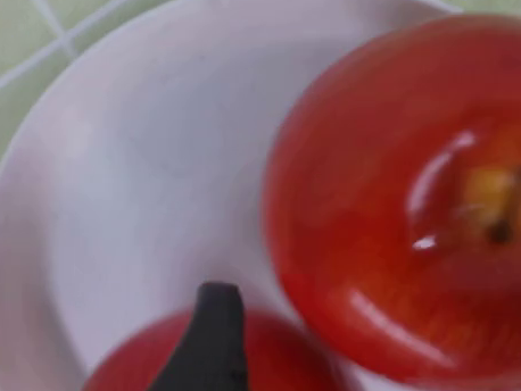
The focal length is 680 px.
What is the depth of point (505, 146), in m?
0.119
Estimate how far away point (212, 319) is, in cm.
9.6
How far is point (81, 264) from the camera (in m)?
0.227
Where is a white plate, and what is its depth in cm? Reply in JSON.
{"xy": [123, 205], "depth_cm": 22.0}
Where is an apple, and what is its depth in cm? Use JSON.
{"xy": [412, 183], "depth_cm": 12.4}
